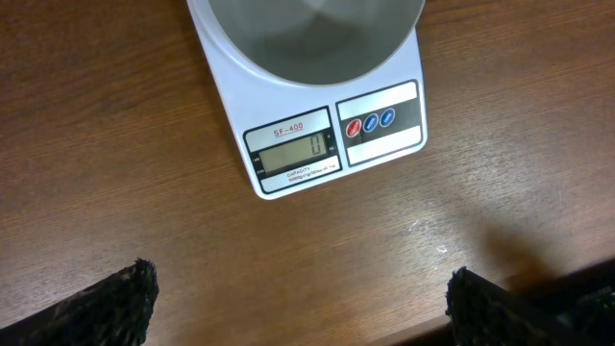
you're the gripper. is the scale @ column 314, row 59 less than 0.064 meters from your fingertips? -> No
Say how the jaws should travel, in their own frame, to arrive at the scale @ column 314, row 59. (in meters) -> Move the gripper 0.005 meters to the right, 0.050 meters up and 0.143 meters forward.
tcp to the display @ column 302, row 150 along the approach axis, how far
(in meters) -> 0.158 meters along the approach axis.
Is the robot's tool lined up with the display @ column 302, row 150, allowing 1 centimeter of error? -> No
